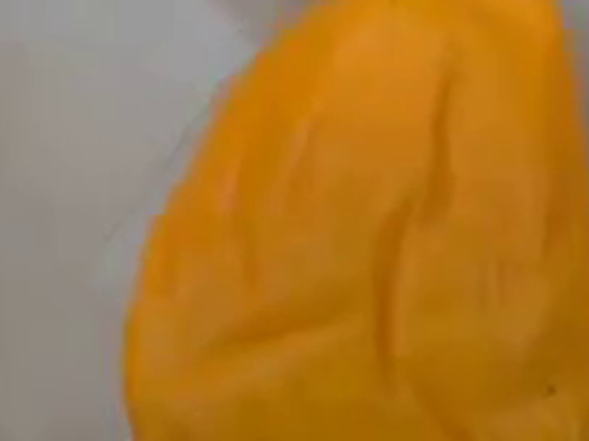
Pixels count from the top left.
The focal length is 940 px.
Depth order question: does the spot at column 71, row 308 come after the spot at column 207, row 398 going away from the camera?
yes
What's the depth to the spot at column 335, row 120?
9.2 cm
Report the depth value at the spot at column 44, row 85.
14.2 cm
Report the depth value at the spot at column 329, row 24.
9.7 cm
How far from the camera would you say the spot at column 294, row 425 is?
8.9 cm
